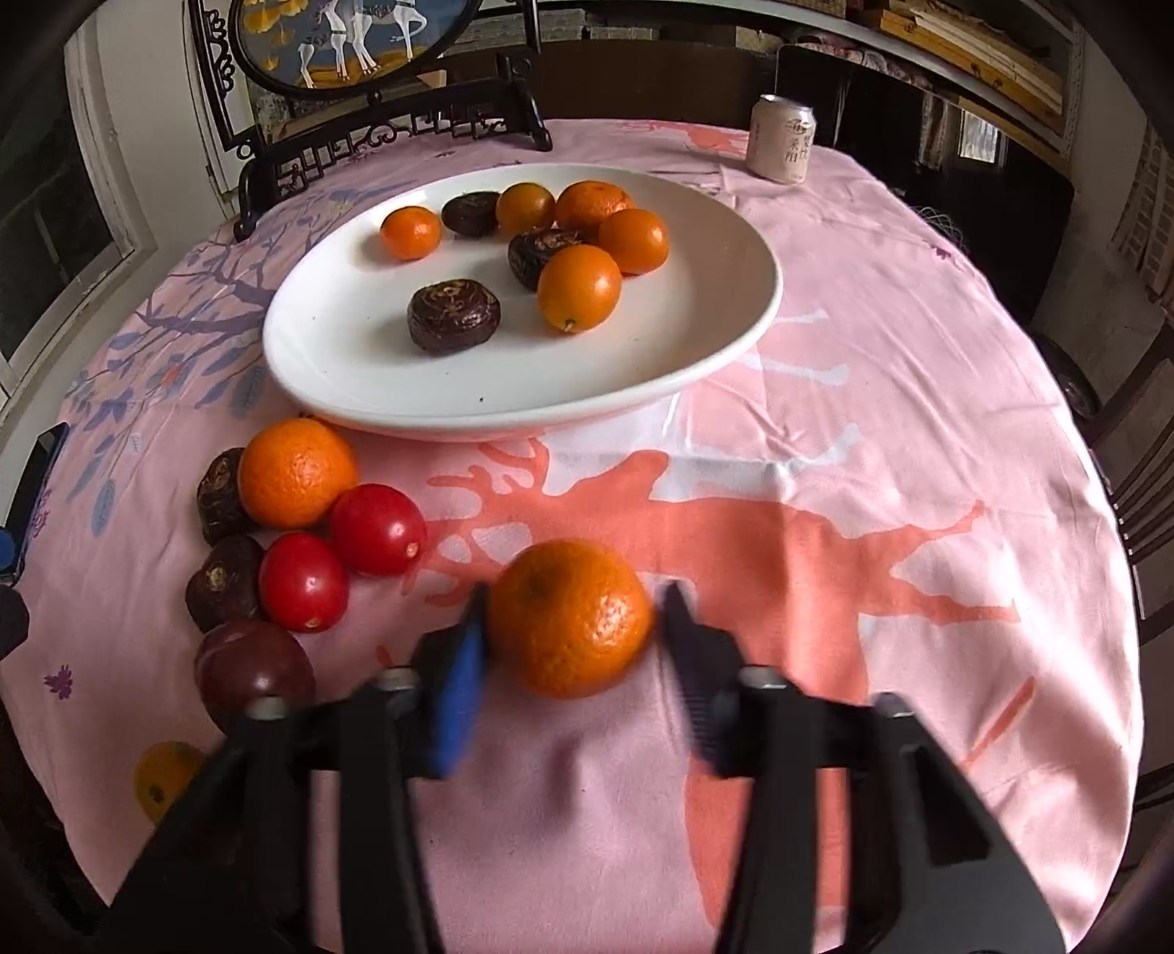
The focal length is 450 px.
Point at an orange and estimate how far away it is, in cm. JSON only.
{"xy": [569, 610], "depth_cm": 9.4}
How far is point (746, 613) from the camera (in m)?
0.12
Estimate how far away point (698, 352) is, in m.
0.16
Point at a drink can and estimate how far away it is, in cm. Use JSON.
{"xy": [780, 124], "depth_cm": 29.2}
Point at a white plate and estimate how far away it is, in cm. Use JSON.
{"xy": [340, 349], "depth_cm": 18.9}
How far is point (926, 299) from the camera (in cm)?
21.7
